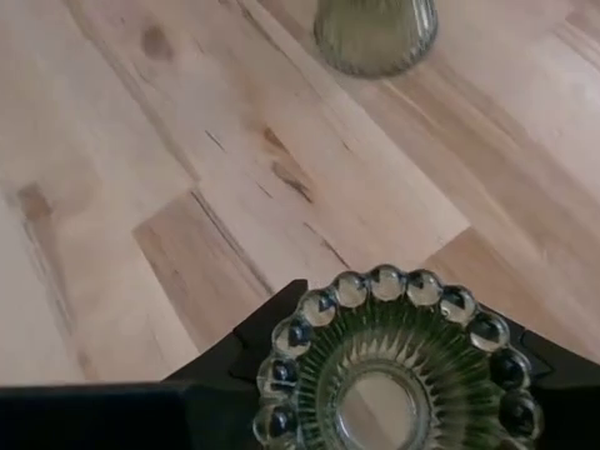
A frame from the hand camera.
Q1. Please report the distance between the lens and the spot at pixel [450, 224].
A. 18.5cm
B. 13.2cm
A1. A

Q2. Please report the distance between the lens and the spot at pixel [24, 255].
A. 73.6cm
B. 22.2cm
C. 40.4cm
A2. B

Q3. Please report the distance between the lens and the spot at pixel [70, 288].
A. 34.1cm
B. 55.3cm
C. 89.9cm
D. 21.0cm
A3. D

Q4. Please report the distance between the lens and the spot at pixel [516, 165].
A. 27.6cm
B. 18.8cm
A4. B

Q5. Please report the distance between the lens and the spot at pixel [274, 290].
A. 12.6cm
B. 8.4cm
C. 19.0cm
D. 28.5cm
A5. C

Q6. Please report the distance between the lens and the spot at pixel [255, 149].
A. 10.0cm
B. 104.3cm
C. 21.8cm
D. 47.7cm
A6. C

